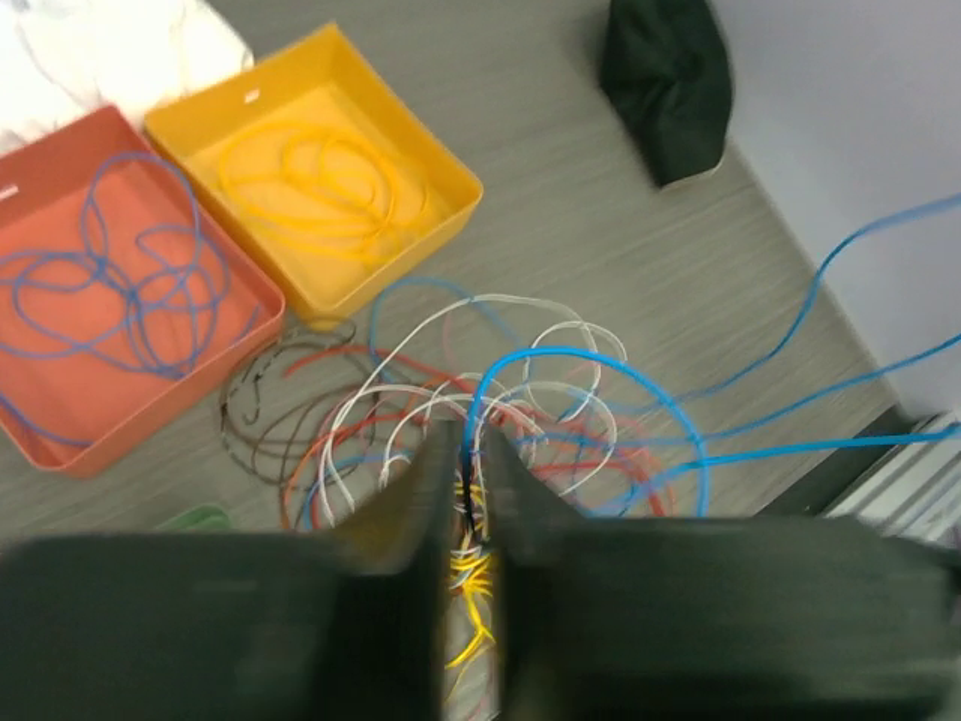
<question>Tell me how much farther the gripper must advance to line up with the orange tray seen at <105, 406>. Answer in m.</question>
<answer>0.164</answer>
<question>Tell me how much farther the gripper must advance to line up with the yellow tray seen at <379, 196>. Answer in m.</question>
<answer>0.378</answer>
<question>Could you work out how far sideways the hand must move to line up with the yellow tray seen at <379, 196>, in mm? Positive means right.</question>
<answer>-87</answer>
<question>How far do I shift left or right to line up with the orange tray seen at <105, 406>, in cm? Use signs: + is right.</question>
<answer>-26.4</answer>
